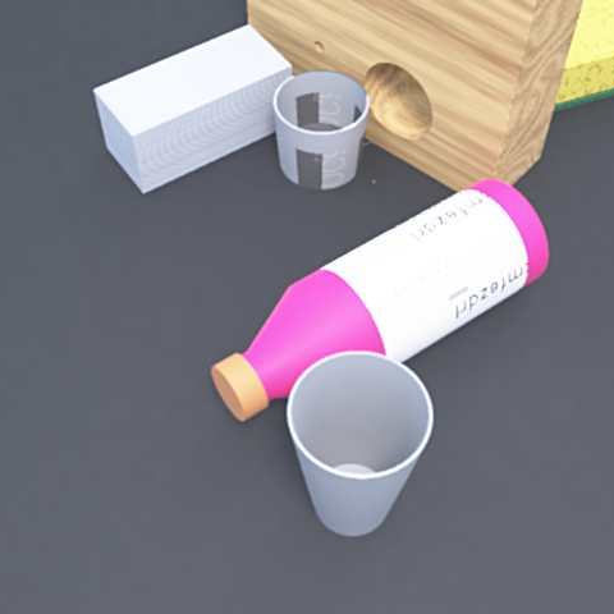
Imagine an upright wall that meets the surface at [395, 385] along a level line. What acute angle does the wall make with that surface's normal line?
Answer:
~83°
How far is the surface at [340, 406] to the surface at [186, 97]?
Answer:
~225 mm
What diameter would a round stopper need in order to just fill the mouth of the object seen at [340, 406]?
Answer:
~57 mm
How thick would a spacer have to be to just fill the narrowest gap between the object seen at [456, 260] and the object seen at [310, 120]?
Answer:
~70 mm
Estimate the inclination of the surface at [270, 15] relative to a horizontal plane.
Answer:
~90°
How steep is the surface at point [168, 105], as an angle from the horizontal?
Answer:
~0°
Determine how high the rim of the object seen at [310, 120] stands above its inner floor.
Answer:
~40 mm
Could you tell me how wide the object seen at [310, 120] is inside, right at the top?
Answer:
~53 mm
